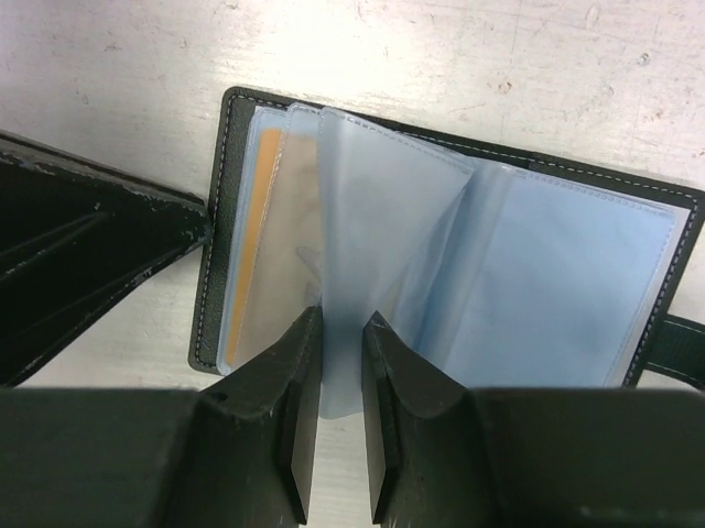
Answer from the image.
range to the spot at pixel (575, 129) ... 14.0cm
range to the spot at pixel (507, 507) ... 2.8cm
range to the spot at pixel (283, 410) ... 6.4cm
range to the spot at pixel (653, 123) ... 13.8cm
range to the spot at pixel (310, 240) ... 14.4cm
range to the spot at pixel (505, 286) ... 14.2cm
